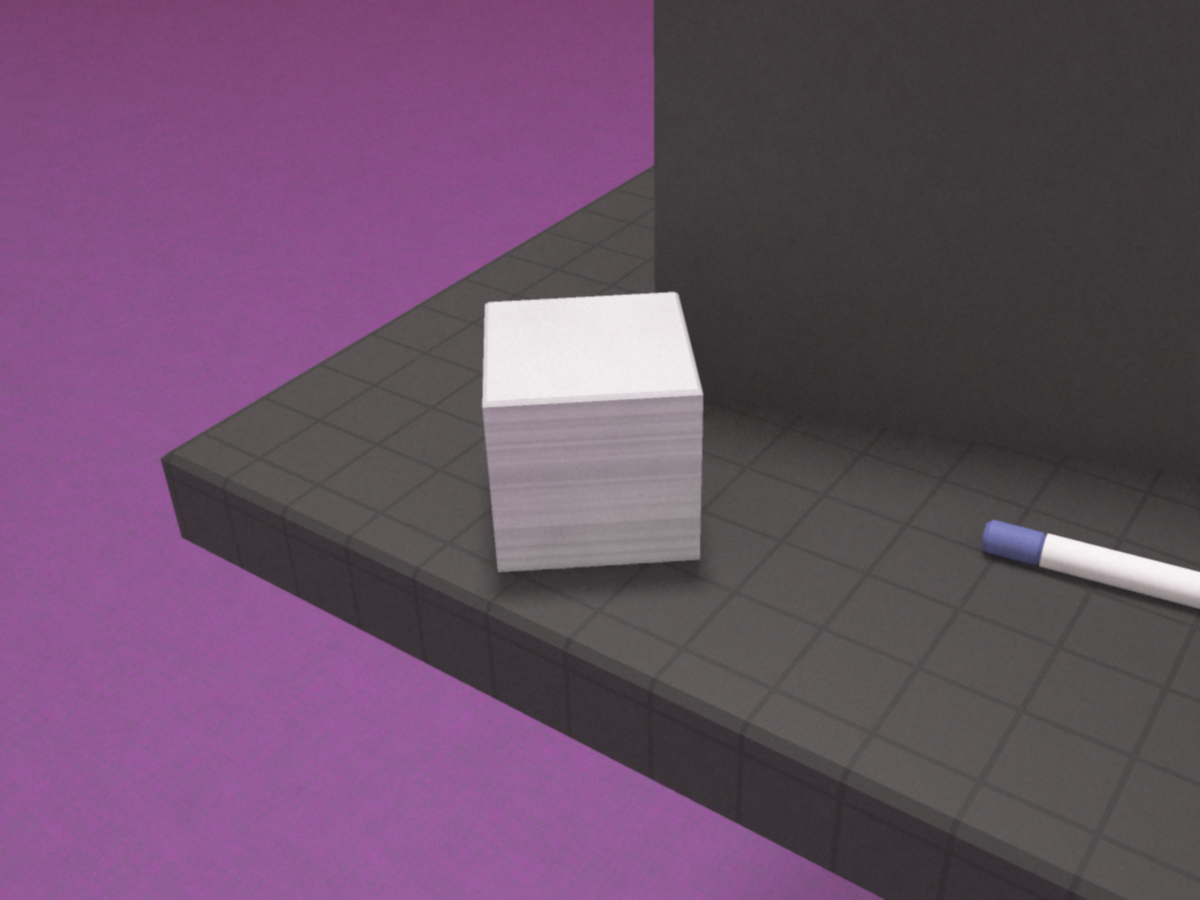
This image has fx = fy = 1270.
From the camera's viewpoint, the closer of the cube @ (592, 432) and the spot at (85, 385) is the cube @ (592, 432).
Along the camera's viewing axis, the spot at (846, 98) is two hundred eighty-seven millimetres out.
In the real scene, the cube @ (592, 432) and the spot at (582, 186) are separated by two thousand one hundred twenty-six millimetres, point to point.
